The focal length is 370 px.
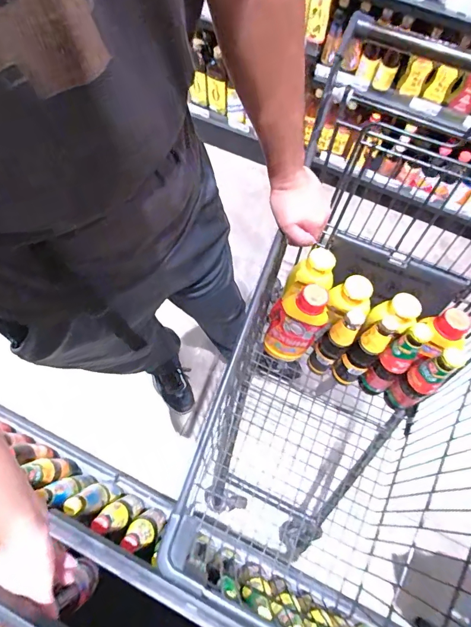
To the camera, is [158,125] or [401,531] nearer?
[158,125]

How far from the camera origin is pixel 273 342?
32.27 inches

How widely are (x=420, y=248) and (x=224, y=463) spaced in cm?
56.2

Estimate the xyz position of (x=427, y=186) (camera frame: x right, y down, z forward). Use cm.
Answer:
(67.9, -44.9, 129.3)

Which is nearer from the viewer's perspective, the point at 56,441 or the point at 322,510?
the point at 322,510

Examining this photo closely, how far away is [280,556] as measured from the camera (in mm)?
675

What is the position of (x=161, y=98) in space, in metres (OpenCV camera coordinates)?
(-0.060, -0.174, 0.296)

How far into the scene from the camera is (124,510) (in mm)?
831

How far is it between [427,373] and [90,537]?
66.7 cm

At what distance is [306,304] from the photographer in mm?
670

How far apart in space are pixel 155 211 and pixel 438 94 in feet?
3.793

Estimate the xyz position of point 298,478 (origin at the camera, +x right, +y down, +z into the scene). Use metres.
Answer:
(0.128, 0.334, 0.740)

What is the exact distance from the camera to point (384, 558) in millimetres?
637

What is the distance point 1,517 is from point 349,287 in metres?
0.605

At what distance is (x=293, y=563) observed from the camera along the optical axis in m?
0.669

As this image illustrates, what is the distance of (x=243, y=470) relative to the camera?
0.742 meters

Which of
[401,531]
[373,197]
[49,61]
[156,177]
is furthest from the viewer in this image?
[373,197]

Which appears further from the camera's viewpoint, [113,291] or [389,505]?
[389,505]

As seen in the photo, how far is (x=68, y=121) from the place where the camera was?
0.809 feet

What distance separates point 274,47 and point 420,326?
1.762 feet

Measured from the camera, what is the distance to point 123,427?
3.887 feet

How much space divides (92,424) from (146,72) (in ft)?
3.643

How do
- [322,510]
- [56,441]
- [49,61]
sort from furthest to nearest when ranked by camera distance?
[56,441] → [322,510] → [49,61]
